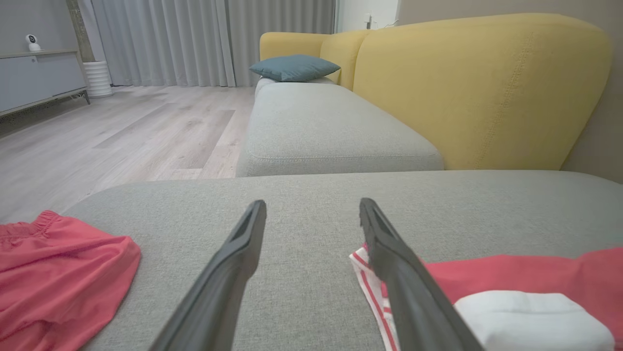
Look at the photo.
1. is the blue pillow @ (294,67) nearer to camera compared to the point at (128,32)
yes
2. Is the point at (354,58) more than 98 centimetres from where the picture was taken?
yes
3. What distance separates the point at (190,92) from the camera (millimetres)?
Maybe 2943 millimetres.
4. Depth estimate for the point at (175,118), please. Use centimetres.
Its depth is about 196.3 centimetres.
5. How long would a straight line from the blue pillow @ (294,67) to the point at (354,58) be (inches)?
Roughly 15.4 inches in a straight line.
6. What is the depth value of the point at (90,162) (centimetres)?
Maybe 123.1 centimetres.
